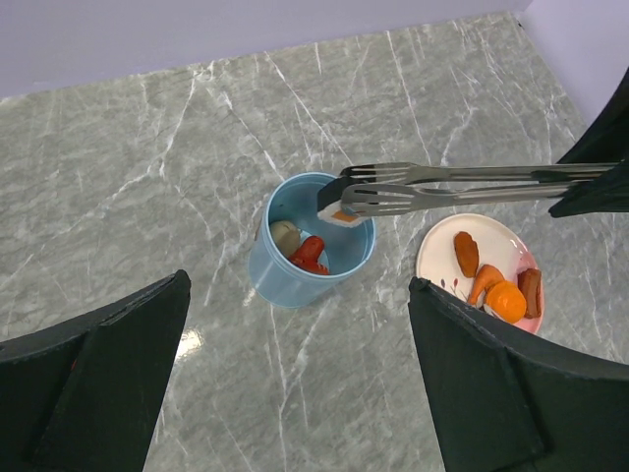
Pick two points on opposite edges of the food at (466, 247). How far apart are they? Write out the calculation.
Real span ≈ 6.6 cm
Opposite edges: (462, 231), (473, 276)
Apparent span = √((473 − 462)² + (276 − 231)²) = 46 px
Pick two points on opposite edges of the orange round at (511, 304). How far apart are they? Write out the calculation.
Real span ≈ 5.4 cm
Opposite edges: (493, 286), (523, 316)
Apparent span = √((523 − 493)² + (316 − 286)²) = 42 px
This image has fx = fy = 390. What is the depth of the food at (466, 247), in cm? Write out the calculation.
Distance = focal length × real span / apparent span = 390 × 6.6 / 46 = 56.0 cm
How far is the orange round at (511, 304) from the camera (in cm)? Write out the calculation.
Distance = focal length × real span / apparent span = 390 × 5.4 / 42 = 50.1 cm
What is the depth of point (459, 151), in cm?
63.7
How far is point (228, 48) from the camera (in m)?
0.569
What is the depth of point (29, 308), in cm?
40.6
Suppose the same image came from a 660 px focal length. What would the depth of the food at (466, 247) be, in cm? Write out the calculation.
Distance = focal length × real span / apparent span = 660 × 6.6 / 46 = 94.7 cm
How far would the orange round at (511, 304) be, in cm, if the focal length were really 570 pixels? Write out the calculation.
Distance = focal length × real span / apparent span = 570 × 5.4 / 42 = 73.3 cm
